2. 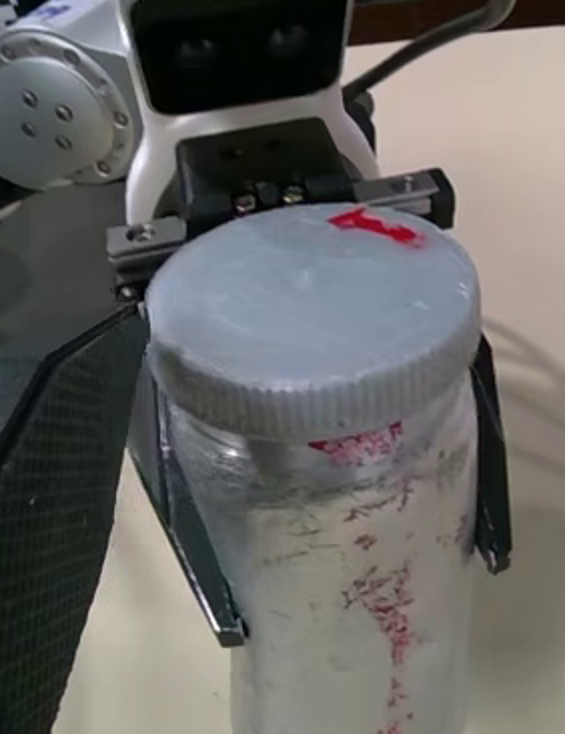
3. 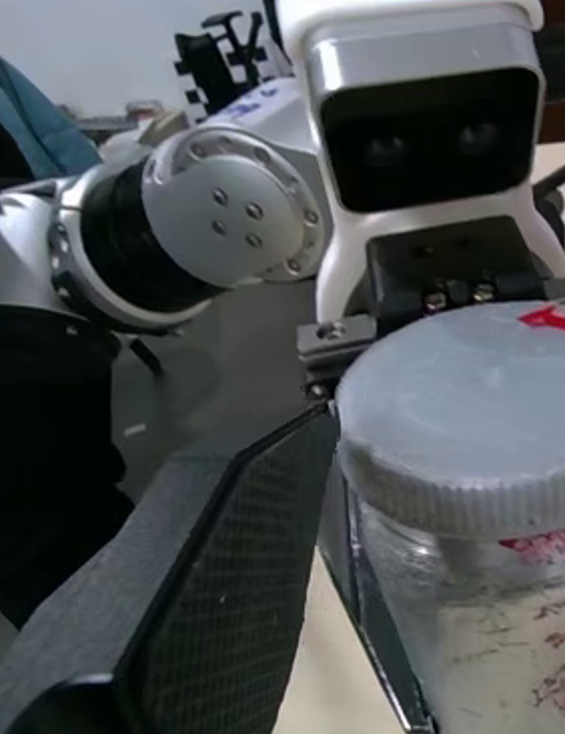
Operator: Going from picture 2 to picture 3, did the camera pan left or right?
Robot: left
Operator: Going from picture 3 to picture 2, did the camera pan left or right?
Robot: right
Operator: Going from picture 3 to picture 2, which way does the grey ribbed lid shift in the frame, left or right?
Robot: left
